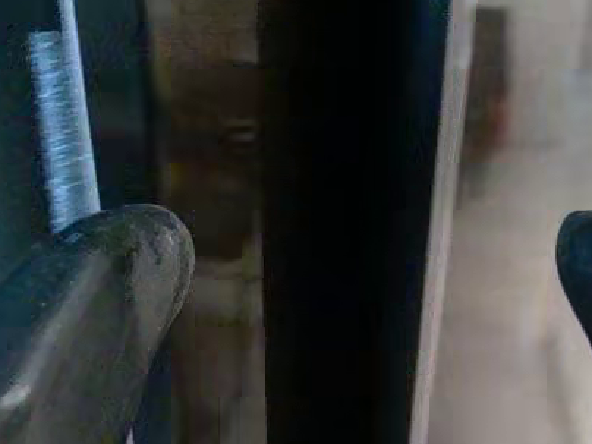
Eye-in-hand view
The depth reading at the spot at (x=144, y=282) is 0.086 m.
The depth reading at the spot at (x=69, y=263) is 0.072 m.
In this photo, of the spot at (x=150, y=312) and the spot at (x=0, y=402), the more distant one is the spot at (x=150, y=312).
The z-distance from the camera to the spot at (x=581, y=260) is 0.088 m.
